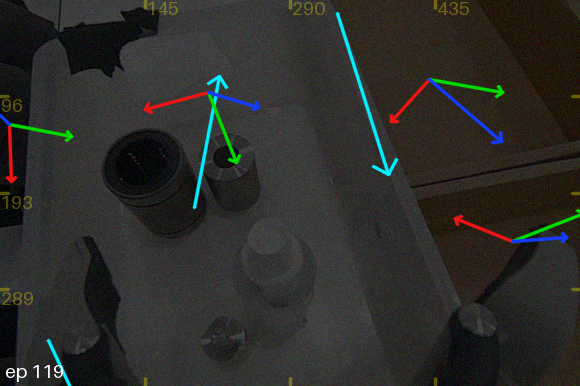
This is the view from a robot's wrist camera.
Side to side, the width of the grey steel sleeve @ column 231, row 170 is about 4 centimetres.
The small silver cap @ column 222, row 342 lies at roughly 20 centimetres from the camera.
